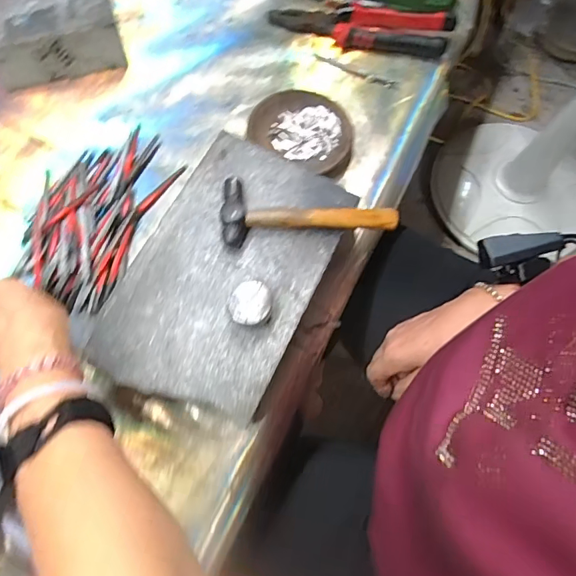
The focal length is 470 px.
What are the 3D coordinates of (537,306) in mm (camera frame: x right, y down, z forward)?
(170, 12, 326)

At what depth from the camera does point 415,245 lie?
0.601m

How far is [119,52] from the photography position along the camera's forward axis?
525 millimetres

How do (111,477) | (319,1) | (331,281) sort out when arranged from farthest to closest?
(319,1)
(331,281)
(111,477)

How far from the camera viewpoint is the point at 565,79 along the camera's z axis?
4.308ft

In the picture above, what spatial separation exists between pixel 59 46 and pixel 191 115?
15.7cm

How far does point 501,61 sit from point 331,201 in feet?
3.856

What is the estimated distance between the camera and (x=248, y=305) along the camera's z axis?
1.217 ft

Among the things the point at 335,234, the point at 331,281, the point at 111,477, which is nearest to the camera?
the point at 111,477

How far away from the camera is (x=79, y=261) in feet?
1.435

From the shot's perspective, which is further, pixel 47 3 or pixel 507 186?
pixel 507 186

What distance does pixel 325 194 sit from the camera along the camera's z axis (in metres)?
0.428

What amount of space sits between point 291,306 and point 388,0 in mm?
442

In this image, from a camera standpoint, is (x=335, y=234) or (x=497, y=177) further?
(x=497, y=177)

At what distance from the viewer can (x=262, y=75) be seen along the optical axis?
55.1 cm

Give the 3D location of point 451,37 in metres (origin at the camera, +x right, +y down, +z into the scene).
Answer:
(0.202, -0.308, 0.566)

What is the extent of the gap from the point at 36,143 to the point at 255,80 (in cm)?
26.0

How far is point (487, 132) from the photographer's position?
45.42 inches

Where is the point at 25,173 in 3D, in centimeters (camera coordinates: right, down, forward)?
(-28.6, -12.4, 49.4)

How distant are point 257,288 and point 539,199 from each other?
37.32 inches

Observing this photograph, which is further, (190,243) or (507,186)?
(507,186)

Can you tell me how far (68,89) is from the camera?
547mm

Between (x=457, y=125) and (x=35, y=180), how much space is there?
104.9 centimetres
